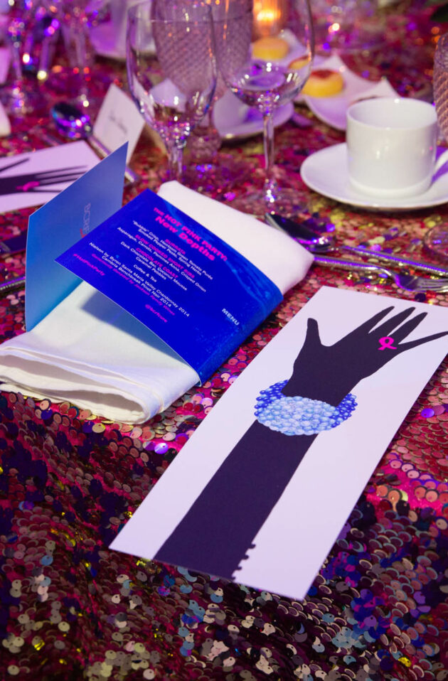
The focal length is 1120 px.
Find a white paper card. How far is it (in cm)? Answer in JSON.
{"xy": [118, 121], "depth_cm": 111.2}
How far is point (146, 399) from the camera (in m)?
0.774
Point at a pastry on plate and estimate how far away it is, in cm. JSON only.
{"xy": [323, 83], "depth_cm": 120.9}
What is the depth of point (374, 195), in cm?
98.5
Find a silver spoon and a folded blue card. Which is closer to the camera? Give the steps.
Silver spoon: pixel (82, 131), depth: about 116.0 cm
Folded blue card: pixel (176, 279), depth: about 83.8 cm
Depths: 83.8 < 116.0
Closer: folded blue card
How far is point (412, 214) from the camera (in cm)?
99.2
